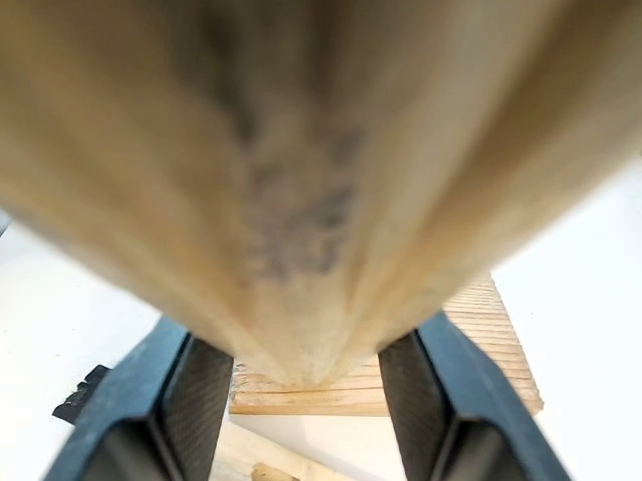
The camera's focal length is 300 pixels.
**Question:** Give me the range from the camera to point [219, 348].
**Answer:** 7.8 cm

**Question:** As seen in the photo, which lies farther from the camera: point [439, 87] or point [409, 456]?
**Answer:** point [409, 456]

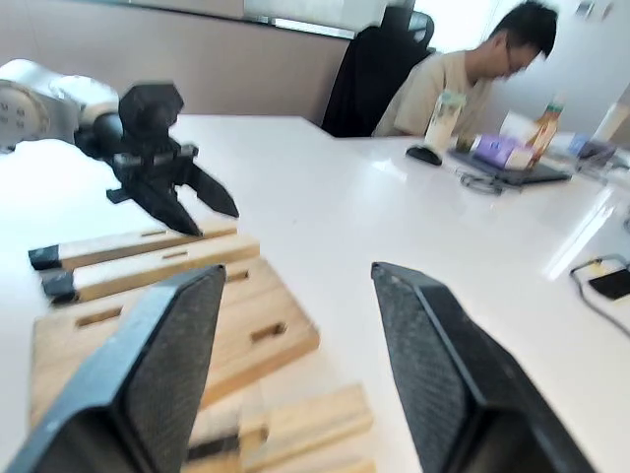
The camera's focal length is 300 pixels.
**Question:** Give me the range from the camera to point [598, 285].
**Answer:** 46.7 cm

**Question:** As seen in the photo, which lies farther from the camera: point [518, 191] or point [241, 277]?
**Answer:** point [518, 191]

